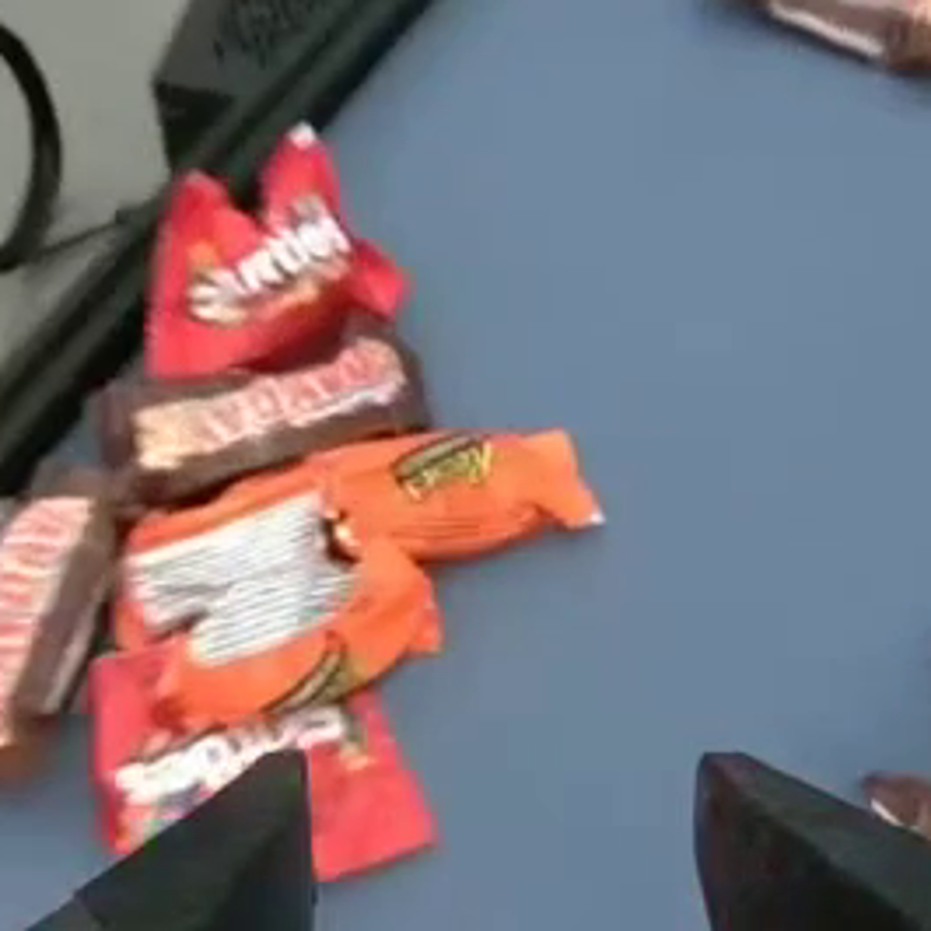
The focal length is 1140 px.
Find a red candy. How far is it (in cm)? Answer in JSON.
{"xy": [260, 285], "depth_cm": 32.0}
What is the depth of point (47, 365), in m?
0.320
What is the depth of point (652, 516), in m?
0.327
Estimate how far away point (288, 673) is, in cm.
27.8
